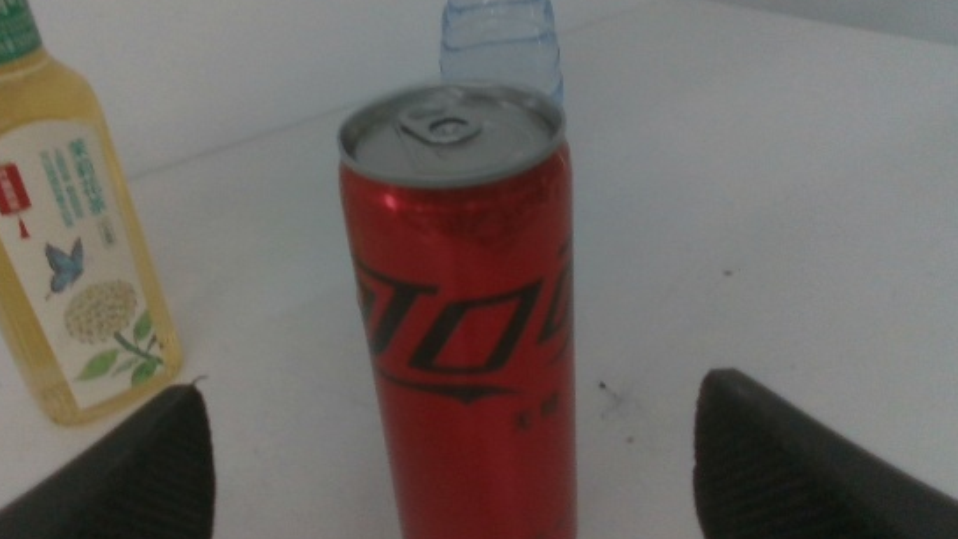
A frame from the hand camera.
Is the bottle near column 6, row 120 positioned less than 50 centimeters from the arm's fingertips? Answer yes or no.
yes
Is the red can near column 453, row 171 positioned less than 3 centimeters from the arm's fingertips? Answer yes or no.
no
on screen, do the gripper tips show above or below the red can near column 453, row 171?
below
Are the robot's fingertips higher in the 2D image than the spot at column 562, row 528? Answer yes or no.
yes
